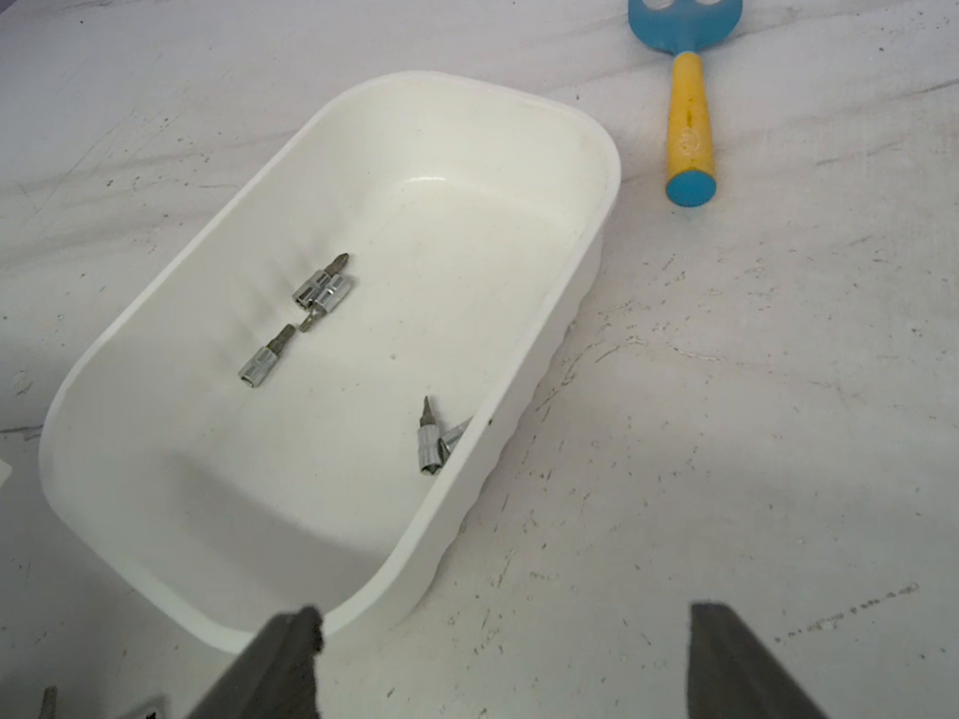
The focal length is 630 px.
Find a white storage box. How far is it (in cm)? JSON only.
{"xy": [258, 500], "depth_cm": 27.5}
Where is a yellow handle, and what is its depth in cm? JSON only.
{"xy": [687, 116], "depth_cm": 34.2}
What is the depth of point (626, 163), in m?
0.364
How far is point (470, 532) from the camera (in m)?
0.257
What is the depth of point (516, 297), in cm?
31.6
